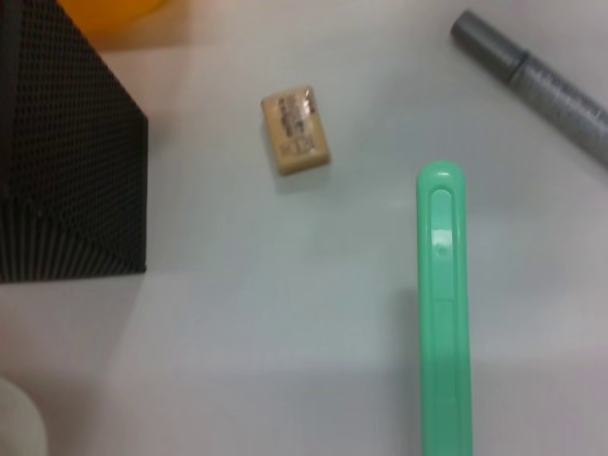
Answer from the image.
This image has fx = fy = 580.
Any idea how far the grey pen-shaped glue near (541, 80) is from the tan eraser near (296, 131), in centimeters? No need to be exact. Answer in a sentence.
The grey pen-shaped glue near (541, 80) and the tan eraser near (296, 131) sit about 10 centimeters from each other.
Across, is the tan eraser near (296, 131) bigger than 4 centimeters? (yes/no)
No
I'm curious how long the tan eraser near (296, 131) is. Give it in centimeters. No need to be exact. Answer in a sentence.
The overall length of the tan eraser near (296, 131) works out to 3 centimeters.
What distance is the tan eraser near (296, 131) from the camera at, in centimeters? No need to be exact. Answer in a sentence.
The distance from the camera to the tan eraser near (296, 131) is 24 centimeters.
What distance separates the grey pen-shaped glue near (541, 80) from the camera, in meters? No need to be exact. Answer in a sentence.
In this image, the depth of the grey pen-shaped glue near (541, 80) is roughly 0.23 meters.
